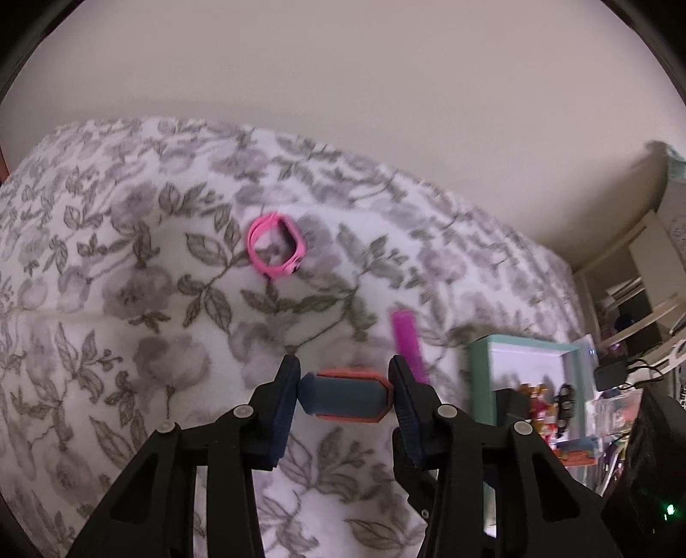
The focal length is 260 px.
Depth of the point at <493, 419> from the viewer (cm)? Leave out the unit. 18.8
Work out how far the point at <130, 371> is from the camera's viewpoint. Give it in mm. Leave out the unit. 151
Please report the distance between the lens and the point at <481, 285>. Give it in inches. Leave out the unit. 11.7
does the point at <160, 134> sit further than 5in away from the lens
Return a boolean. True
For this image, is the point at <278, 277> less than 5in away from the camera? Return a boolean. False
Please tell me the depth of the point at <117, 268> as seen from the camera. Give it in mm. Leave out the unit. 179
